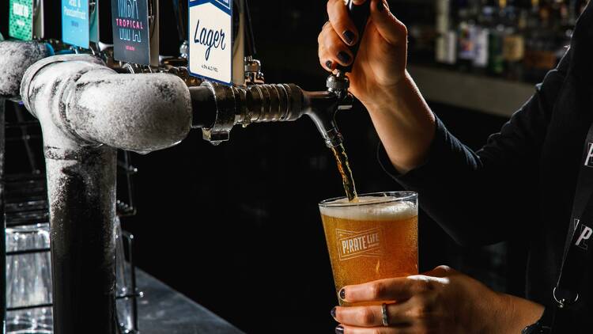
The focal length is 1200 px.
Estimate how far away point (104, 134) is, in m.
0.93
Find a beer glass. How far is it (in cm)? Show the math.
Position in the image: (372, 237)
Edge pixels: (330, 259), (417, 212)
Size in pixels = sqrt((417 - 330)**2 + (259 - 212)**2) = 99 px
Actual size ~ 9.0 cm
Distance = focal length * actual size / size in pixels = 1200 * 9.0 / 99 = 109.1 cm
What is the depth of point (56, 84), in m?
0.98
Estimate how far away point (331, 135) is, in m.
1.02
